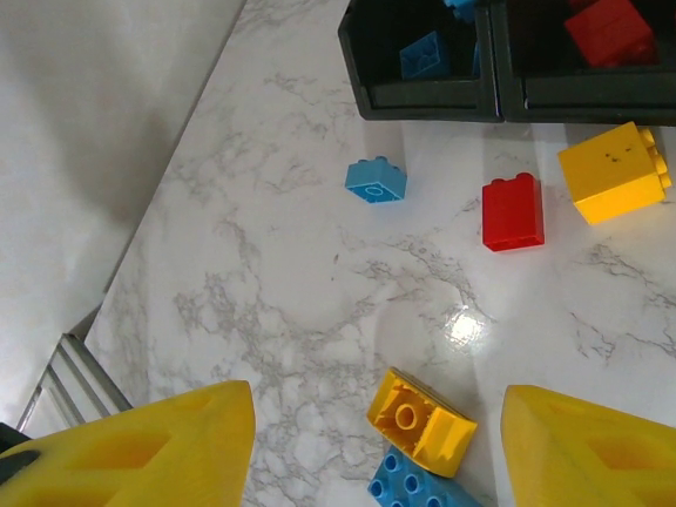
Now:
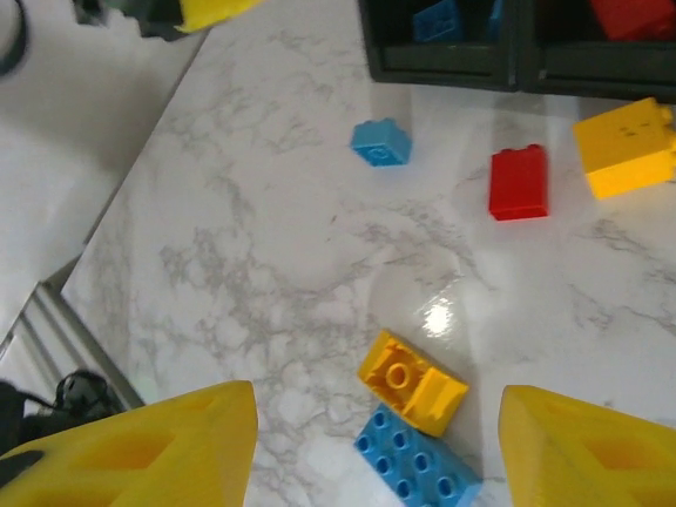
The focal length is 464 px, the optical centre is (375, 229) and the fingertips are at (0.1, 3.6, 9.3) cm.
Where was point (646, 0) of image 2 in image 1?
[621, 23]
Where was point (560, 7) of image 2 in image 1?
[537, 37]
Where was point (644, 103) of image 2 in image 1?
[627, 128]
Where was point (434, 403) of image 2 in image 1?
[444, 443]
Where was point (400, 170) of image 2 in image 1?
[397, 206]
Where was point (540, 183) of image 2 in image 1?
[532, 212]
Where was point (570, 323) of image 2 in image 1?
[574, 353]
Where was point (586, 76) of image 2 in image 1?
[569, 103]
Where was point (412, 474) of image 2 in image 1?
out of view
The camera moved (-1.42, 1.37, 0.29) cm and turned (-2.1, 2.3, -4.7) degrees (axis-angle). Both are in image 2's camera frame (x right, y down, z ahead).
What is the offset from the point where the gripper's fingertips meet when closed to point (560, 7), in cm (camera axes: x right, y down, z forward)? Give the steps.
In image 1: (537, 37)
Lens distortion: small
Corrected for the turn = (537, 37) rotated by (2.1, -2.3, 4.7) degrees = (535, 33)
Parallax in y = 33 − 7 = 26 px
Pixels from centre = 33 − 229 = -196 px
Depth = (focal length × move down − pixels from centre × move ahead) / parallax = (464 × 1.37 − (-196) × 0.29) / 26 = (635.68 − (-56.84)) / 26 = 692.52 / 26 = 26.6 cm
Right of the camera ≈ 10.8 cm
Down from the camera ≈ -12.9 cm
From the fingertips = (right, down, depth) − fingertips = (10.8, -12.9, 26.6) − (0.1, 3.6, 9.3) = (10.7, -16.5, 17.3) cm
Would the fingertips close on that exact spot? no
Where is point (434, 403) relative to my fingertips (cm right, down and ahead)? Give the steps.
In image 1: (444, 443)
Lens distortion: small
Corrected for the turn = (444, 443) rotated by (2.1, -2.3, 4.7) degrees = (407, 426)
Parallax in x = 407 − 434 = -27 px
Pixels from centre = 407 − 375 = 32 px
Depth = (focal length × move right − pixels from centre × move ahead) / parallax = (464 × (-1.42) − 32 × 0.29) / (-27) = (-658.88 − 9.28) / (-27) = -668.16 / (-27) = 24.7 cm
Right of the camera = (x − centre x) × depth / focal length = (434 − 375) × 24.7 / 464 = 3.1 cm
Down from the camera = (y − centre y) × depth / focal length = (403 − 229) × 24.7 / 464 = 9.3 cm
From the fingertips = (right, down, depth) − fingertips = (3.1, 9.3, 24.7) − (0.1, 3.6, 9.3) = (3.0, 5.7, 15.4) cm
Would the fingertips close on that exact spot? no
